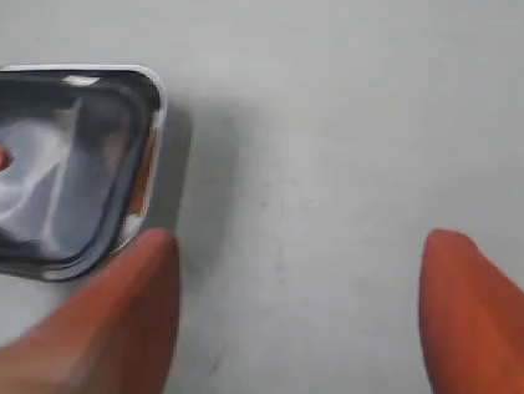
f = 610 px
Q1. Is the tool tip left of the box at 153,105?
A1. no

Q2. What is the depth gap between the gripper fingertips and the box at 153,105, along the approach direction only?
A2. 320 mm

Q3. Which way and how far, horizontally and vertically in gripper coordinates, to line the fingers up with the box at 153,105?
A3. left: 107 mm, down: 80 mm

